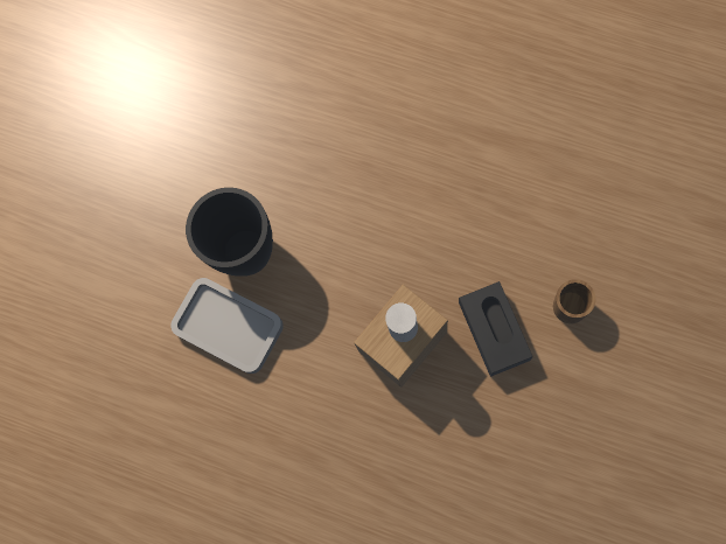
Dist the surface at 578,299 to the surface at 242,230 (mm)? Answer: 335 millimeters.
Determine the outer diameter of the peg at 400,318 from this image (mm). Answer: 26 millimeters.
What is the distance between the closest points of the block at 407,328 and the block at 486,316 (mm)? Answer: 21 millimeters.
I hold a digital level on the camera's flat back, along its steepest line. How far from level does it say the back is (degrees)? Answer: 14 deg.
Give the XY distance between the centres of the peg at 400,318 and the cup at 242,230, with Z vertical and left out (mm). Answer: 181 millimeters.
